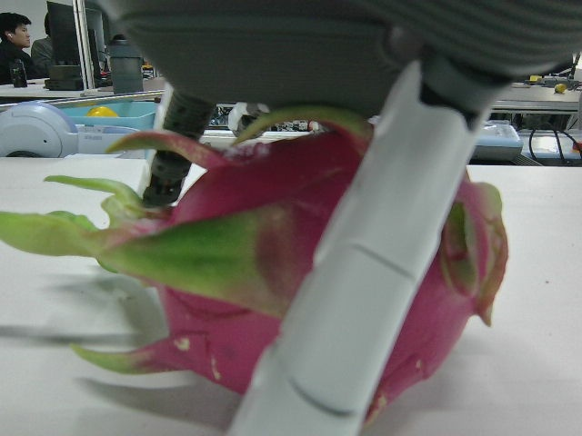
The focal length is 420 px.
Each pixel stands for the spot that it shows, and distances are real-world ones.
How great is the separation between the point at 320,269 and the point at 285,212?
0.035 metres

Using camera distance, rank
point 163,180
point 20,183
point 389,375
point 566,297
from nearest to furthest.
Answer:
point 389,375 < point 163,180 < point 566,297 < point 20,183

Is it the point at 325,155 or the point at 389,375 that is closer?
the point at 325,155

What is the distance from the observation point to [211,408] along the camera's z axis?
16.1 cm

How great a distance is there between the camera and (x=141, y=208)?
175 mm

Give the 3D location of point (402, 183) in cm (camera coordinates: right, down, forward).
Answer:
(1.8, -0.5, 6.7)

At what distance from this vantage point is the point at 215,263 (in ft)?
0.337

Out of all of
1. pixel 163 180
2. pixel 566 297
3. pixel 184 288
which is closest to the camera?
pixel 184 288

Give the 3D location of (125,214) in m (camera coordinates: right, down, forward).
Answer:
(-0.069, -0.001, 0.175)

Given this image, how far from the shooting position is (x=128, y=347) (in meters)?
0.194

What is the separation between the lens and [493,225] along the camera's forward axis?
12.7cm

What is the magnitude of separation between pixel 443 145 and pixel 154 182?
0.411ft

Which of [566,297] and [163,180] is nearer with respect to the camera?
[163,180]

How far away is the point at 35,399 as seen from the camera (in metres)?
0.164

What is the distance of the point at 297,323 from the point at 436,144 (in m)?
0.037

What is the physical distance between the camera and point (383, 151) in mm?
70

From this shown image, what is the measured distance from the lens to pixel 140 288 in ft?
0.787

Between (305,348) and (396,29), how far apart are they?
5.8 cm

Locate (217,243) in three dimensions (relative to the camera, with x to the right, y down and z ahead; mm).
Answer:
(-18, 7, 103)

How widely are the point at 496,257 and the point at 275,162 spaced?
0.075 metres

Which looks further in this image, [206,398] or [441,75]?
[206,398]

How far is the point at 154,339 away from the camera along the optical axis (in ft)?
0.654

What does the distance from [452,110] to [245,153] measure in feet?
0.213
